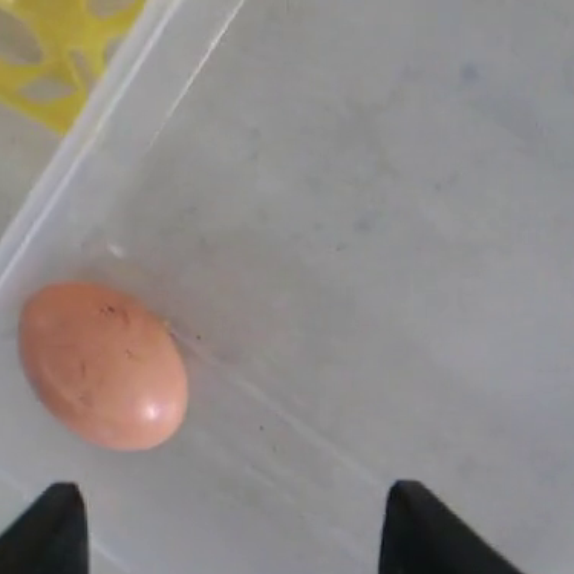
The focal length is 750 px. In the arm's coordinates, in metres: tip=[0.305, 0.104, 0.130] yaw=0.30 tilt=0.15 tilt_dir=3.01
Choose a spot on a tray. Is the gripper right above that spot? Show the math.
Tray: pixel (42, 39)
Where the gripper would land: (287, 310)
Gap right in the image ≈ -0.081 m
Gap up in the image ≈ 0.084 m
Image right, in the arm's axes = (cos(yaw), sin(yaw)) = (cos(0.30), sin(0.30)) = (0.955, 0.296)
Image up, in the arm's axes = (-sin(yaw), cos(yaw)) = (-0.296, 0.955)
Move = gap right × image right + gap up × image up = -0.081 × (0.955, 0.296) + 0.084 × (-0.296, 0.955) = (-0.102, 0.056) m
Goal = tip + move = (0.305, 0.104) + (-0.102, 0.056) = (0.203, 0.160) m
Distance to move = √((-0.102)² + 0.056²) = 0.116 m
Lined up (within 0.02 m)? 0.116 ≥ 0.02, so no
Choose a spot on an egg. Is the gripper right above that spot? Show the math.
Egg: pixel (101, 365)
Where the gripper would land: (287, 310)
Gap right in the image ≈ -0.048 m
Gap up in the image ≈ -0.004 m
Image right, in the arm's axes = (cos(yaw), sin(yaw)) = (cos(0.30), sin(0.30)) = (0.955, 0.296)
Image up, in the arm's axes = (-sin(yaw), cos(yaw)) = (-0.296, 0.955)
Move = gap right × image right + gap up × image up = -0.048 × (0.955, 0.296) + (-0.004) × (-0.296, 0.955) = (-0.045, -0.018) m
Goal = tip + move = (0.305, 0.104) + (-0.045, -0.018) = (0.260, 0.086) m
Distance to move = √((-0.045)² + (-0.018)²) = 0.048 m
Lined up (within 0.02 m)? 0.048 ≥ 0.02, so no
